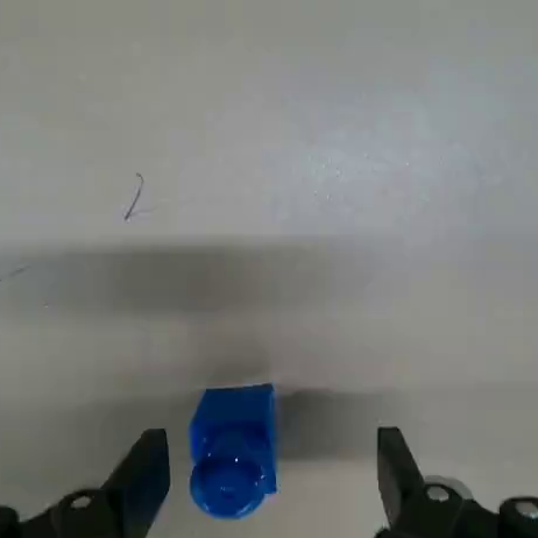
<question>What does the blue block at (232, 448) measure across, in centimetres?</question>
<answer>About 3.0 cm.</answer>
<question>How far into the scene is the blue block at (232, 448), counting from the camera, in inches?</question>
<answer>Looks like 5.9 in.</answer>
